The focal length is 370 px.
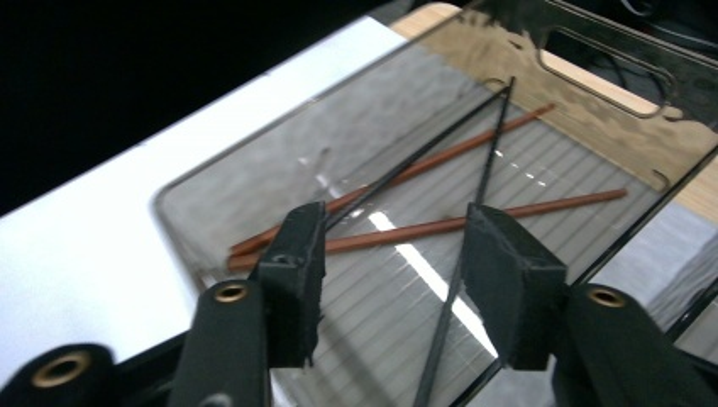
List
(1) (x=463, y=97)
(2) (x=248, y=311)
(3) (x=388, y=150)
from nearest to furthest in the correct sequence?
(2) (x=248, y=311), (3) (x=388, y=150), (1) (x=463, y=97)

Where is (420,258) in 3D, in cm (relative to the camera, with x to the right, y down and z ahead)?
(3.7, 3.3, 22.3)

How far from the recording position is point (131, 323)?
0.742ft

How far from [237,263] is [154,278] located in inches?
2.48

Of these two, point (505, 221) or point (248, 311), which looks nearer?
point (248, 311)

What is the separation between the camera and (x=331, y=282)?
0.222 metres

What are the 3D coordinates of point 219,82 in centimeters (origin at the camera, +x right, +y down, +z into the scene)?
(-13.4, -11.7, 35.4)

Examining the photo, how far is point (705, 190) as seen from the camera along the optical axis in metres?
0.220

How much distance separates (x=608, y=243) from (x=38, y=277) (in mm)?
370

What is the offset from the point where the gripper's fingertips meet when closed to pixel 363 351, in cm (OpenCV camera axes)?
(-0.6, 7.3, 8.6)

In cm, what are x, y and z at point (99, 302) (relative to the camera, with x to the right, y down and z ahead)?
(-16.8, 6.4, 23.7)

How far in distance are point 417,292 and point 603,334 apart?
0.520 feet

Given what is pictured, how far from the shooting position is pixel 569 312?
0.065 metres

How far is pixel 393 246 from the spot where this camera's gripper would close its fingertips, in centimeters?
11.9

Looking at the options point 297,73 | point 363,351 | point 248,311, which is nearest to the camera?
point 248,311

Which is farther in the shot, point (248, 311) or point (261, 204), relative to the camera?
point (261, 204)

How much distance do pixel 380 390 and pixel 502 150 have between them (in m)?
0.176

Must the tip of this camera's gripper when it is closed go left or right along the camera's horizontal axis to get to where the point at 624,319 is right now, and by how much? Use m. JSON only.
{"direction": "right", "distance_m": 0.035}

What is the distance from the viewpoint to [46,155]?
308 mm

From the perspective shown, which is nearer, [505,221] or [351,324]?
[505,221]

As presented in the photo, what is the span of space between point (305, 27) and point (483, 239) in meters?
0.354

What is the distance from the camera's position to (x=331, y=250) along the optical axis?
0.744 feet

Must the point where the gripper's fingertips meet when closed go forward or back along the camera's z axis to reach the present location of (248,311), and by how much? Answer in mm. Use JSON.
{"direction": "back", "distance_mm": 49}

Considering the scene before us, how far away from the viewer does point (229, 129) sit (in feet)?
1.018

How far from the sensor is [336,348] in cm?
20.1

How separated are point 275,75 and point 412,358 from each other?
10.70 inches

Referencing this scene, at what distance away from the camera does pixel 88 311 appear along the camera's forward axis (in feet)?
0.768
